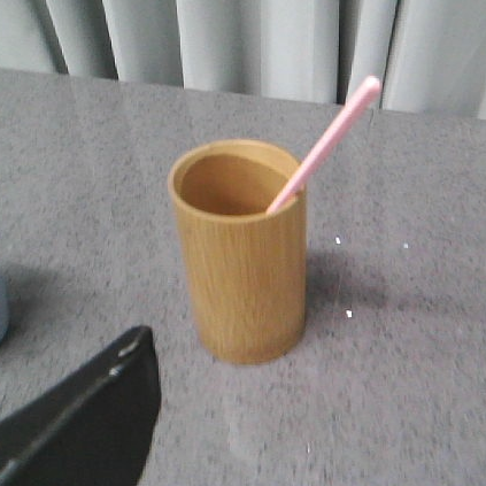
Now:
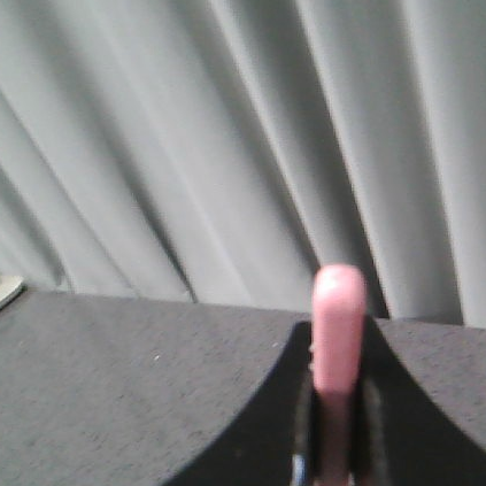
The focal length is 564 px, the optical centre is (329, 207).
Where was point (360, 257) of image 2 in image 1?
[93, 18]
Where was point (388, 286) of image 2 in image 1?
[119, 47]
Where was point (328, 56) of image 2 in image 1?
out of view
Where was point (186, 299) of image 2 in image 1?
out of view
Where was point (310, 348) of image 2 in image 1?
on the gripper
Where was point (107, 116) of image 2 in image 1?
out of view
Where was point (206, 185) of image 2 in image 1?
out of view
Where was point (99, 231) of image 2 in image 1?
out of view
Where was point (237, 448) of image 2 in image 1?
on the gripper
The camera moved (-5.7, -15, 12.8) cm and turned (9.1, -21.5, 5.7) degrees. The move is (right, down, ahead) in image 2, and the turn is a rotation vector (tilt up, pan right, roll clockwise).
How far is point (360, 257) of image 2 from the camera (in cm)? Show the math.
Match in image 1: (93, 18)
Lens distortion: small
Without the rotation = (93, 18) rotated by (-9.1, 21.5, -5.7) degrees = (310, 136)
Shift in y = 136 - 257 = -121 px
Pixels from centre = 136 - 207 = -71 px
Depth = (focal length * move down - pixels from centre * move ahead) / shift = (564 * (-15) - (-71) * 12.8) / (-121) = (-8460 - (-908.8)) / (-121) = -7551.2 / (-121) = 62.4 cm
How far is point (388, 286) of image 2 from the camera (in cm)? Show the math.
Match in image 1: (119, 47)
Lens distortion: small
Without the rotation = (119, 47) rotated by (-9.1, 21.5, -5.7) degrees = (333, 158)
Shift in y = 158 - 286 = -128 px
Pixels from centre = 158 - 207 = -49 px
Depth = (focal length * move down - pixels from centre * move ahead) / shift = (564 * (-15) - (-49) * 12.8) / (-128) = (-8460 - (-627.2)) / (-128) = -7832.8 / (-128) = 61.2 cm
